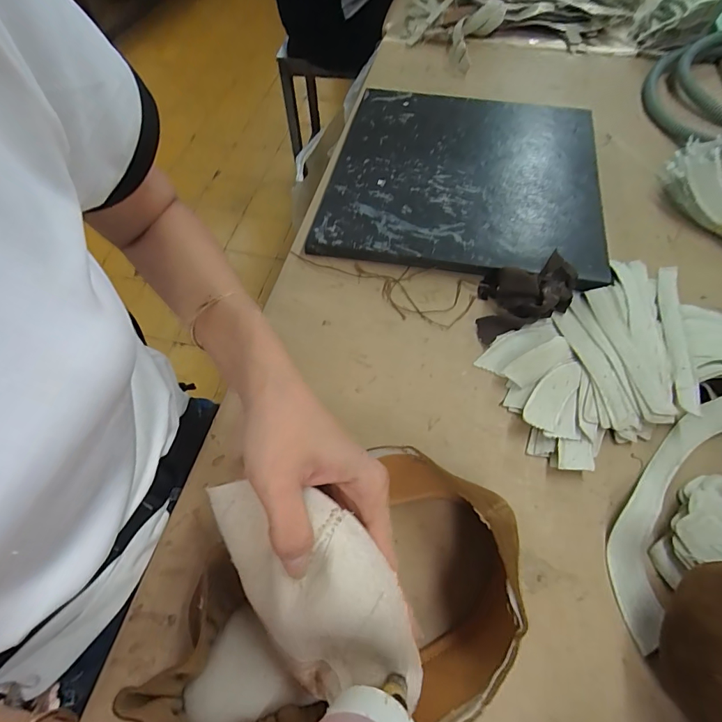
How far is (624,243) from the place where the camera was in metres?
0.469

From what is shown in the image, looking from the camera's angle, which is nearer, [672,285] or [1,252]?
[1,252]

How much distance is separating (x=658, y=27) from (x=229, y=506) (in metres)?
0.887

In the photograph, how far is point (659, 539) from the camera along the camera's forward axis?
0.301 m

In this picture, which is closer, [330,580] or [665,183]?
[330,580]

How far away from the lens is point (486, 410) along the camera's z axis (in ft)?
1.182

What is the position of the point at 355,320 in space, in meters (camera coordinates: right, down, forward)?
(-0.006, -0.040, 0.410)

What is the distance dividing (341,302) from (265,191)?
1525mm

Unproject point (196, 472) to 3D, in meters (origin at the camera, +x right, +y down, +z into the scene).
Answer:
(-0.137, 0.092, 0.338)

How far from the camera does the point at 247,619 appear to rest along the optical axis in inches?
10.53

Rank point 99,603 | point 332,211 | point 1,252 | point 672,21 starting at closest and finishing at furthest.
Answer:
point 1,252 → point 99,603 → point 332,211 → point 672,21

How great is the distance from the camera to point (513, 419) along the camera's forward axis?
0.355 metres

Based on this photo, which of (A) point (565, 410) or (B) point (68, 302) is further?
(A) point (565, 410)

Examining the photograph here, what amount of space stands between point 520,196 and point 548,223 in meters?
0.048

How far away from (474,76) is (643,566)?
67.8 centimetres

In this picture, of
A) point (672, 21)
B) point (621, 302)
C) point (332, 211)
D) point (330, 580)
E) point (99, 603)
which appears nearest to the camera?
point (330, 580)

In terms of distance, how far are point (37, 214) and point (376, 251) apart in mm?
303

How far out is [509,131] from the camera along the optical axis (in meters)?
0.520

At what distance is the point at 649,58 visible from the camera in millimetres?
653

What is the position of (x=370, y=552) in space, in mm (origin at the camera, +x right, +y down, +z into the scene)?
(5, 93, 196)

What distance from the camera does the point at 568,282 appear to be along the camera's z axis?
0.383 meters

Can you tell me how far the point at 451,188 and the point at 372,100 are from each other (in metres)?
0.212

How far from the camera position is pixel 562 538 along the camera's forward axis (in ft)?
1.016
